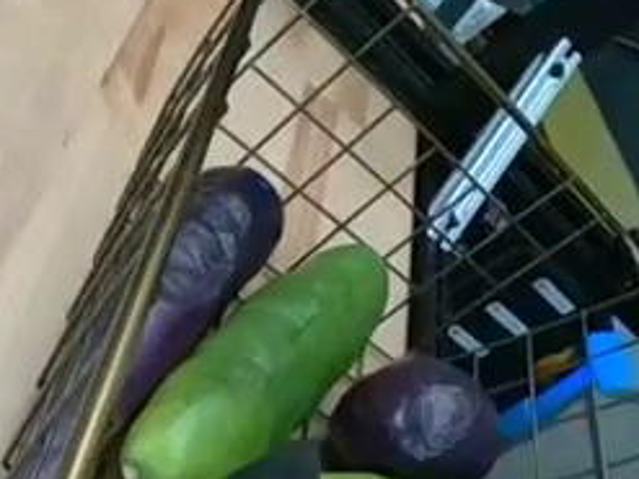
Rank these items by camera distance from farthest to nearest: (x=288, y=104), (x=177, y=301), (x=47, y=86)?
1. (x=288, y=104)
2. (x=47, y=86)
3. (x=177, y=301)

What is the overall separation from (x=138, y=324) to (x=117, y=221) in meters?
0.175

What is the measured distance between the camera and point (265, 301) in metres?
0.305

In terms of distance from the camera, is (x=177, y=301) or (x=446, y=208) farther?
(x=446, y=208)

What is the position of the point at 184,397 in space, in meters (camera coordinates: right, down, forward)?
(-0.039, 0.047, 0.253)

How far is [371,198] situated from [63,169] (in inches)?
7.80

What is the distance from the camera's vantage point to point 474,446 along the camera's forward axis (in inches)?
12.27

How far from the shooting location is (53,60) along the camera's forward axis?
1.150 ft

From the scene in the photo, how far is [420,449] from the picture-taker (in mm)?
306

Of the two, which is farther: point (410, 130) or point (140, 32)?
point (410, 130)

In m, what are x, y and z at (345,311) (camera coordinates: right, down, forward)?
(0.011, 0.028, 0.320)

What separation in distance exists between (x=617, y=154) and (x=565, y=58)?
63.6cm

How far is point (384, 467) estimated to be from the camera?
0.307m

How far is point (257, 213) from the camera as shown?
321 millimetres

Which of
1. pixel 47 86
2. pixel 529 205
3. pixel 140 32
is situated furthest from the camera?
pixel 529 205

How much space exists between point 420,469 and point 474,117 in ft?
1.084

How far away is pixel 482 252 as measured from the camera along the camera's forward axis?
54.5cm

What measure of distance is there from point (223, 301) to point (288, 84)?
8.29 inches

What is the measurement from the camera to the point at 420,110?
58.6 centimetres

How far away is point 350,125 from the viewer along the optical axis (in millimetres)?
507

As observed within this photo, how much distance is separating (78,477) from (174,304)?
165mm

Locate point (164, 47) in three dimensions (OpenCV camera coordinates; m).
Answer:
(-0.069, -0.087, 0.411)

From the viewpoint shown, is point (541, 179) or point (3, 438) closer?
point (3, 438)
